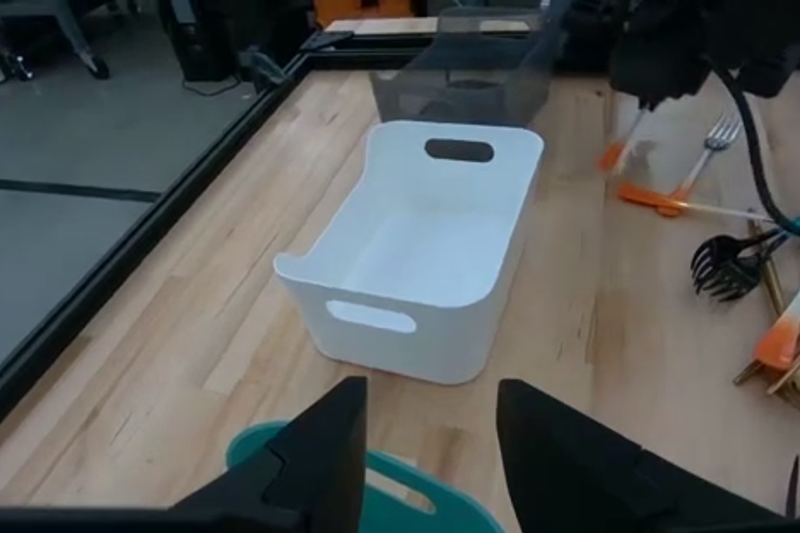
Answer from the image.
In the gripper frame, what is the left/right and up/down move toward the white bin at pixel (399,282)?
Left by 0.004 m; down by 0.070 m.
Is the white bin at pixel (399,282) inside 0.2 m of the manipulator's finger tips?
Nope.
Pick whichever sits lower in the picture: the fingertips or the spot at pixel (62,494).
The spot at pixel (62,494).
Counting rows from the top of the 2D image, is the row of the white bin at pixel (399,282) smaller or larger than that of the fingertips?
Smaller.
